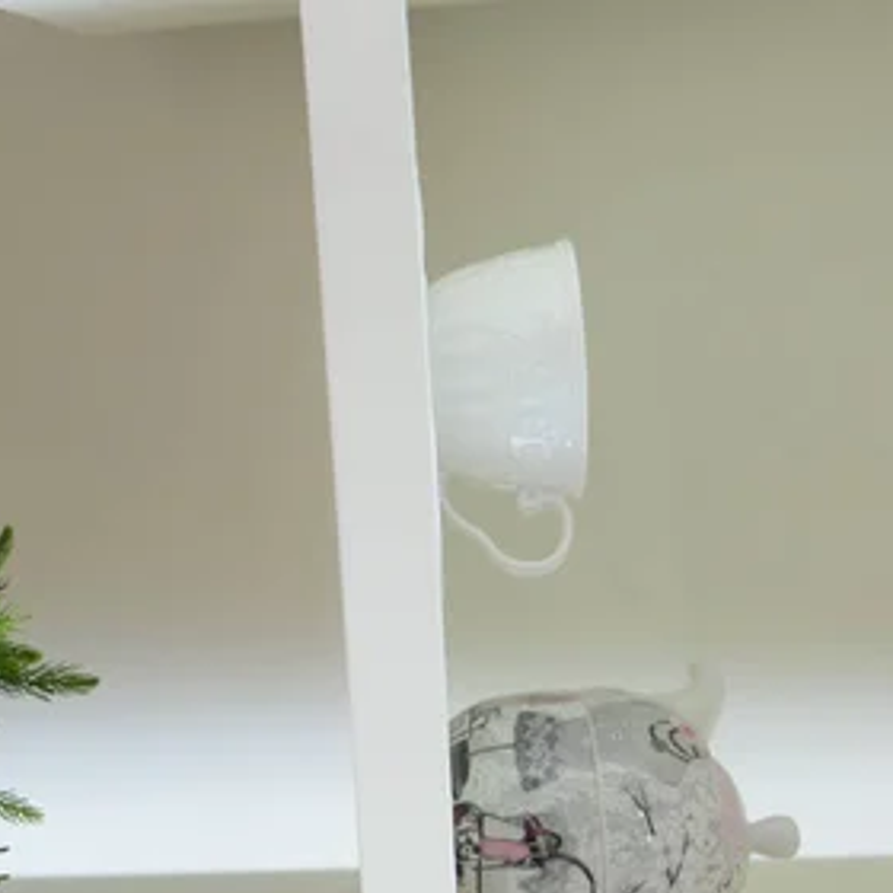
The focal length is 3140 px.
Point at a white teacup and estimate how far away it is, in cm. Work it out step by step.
Location: (511, 387)
Endpoints: (505, 256), (524, 575)
Span in pixels = sqrt((524 - 505)^2 + (575 - 256)^2) = 320 px
Real span: about 11.7 cm
Distance from the camera = focal length * real span / span in pixels = 3140 * 11.7 / 320 = 114.8 cm
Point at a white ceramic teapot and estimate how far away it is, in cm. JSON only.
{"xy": [601, 865], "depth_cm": 115.9}
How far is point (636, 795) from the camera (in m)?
1.16
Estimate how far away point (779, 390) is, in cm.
128.9
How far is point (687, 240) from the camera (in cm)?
128.1
